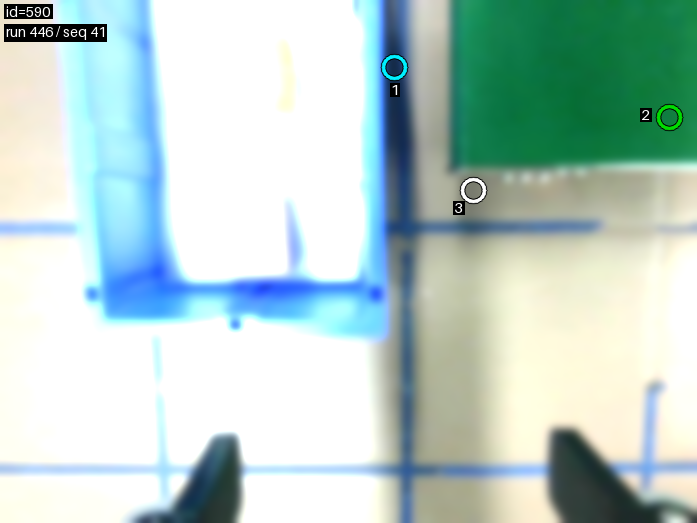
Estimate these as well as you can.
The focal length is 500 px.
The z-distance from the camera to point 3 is 46.1 centimeters.
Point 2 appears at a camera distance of 38.4 centimeters.
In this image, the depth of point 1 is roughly 44.7 centimeters.
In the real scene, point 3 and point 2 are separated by 15.9 centimeters, point to point.
